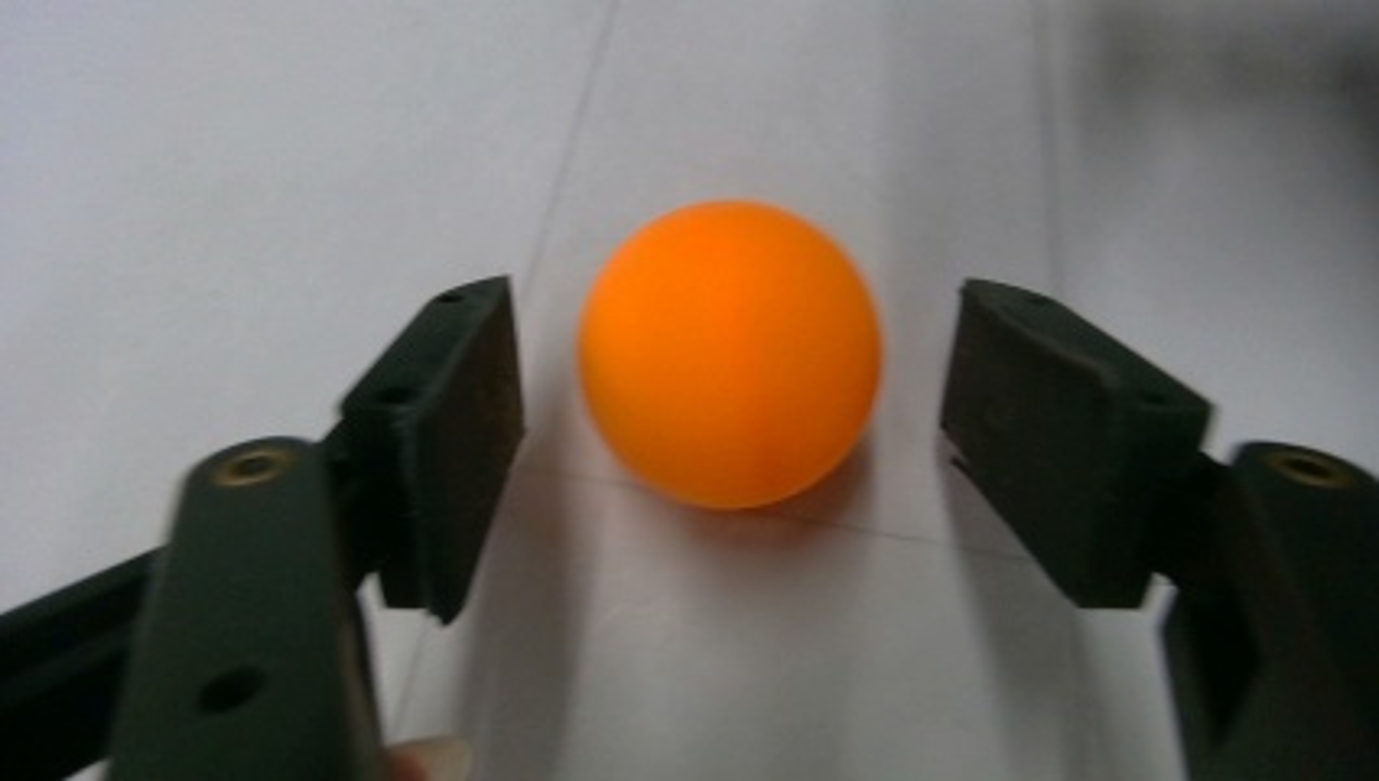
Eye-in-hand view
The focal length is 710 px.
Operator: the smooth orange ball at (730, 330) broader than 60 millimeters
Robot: No
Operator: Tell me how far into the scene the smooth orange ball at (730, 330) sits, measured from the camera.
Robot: Approx. 78 millimeters
